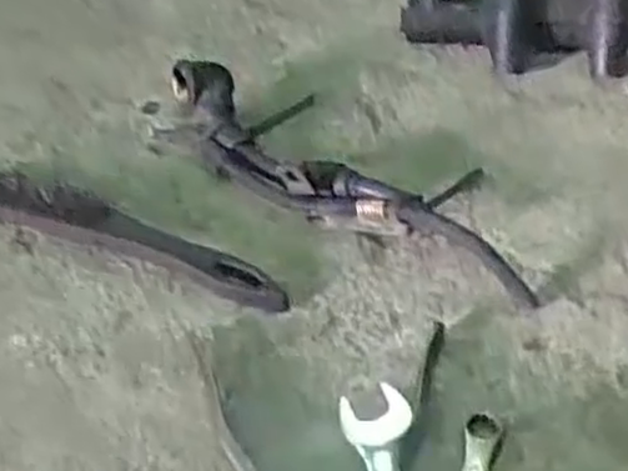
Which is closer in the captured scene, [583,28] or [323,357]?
[323,357]

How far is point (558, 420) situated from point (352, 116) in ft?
0.877

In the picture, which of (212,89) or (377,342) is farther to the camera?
(212,89)

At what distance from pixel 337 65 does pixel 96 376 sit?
317 millimetres

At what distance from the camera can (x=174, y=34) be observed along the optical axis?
740mm

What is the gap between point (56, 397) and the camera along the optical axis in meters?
0.526

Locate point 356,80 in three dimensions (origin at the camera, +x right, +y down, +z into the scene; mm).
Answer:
(31, -114, 675)

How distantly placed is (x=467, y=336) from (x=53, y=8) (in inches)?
18.89

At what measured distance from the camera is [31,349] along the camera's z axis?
0.550m

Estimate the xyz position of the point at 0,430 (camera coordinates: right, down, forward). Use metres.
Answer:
(-0.177, 0.110, 0.514)

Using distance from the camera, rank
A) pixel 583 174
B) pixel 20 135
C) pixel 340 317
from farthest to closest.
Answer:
pixel 20 135 > pixel 583 174 > pixel 340 317

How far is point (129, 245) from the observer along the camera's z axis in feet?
1.895

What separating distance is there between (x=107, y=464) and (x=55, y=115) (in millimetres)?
304

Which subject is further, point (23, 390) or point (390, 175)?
point (390, 175)

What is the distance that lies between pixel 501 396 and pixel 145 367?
203 millimetres

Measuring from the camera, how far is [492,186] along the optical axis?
1.994ft

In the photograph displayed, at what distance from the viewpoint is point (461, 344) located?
0.535m

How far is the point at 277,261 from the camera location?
0.568 meters

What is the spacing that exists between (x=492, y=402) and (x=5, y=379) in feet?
0.926

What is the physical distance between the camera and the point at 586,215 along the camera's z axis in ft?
1.934

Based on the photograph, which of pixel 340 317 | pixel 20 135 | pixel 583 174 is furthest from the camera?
pixel 20 135

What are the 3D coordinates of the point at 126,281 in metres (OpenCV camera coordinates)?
(-0.119, 0.029, 0.580)

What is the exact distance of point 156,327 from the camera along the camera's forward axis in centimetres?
55.4
